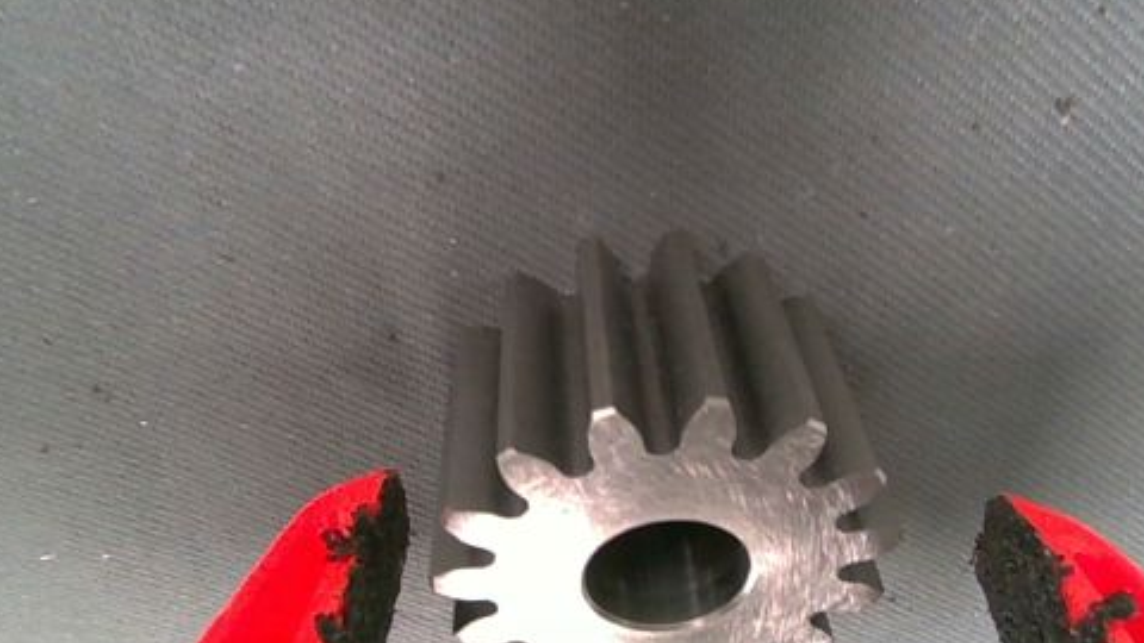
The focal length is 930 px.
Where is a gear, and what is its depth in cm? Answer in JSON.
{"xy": [666, 477], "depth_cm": 7.5}
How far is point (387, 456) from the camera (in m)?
0.10
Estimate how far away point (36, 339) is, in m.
0.09
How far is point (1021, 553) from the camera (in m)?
0.09
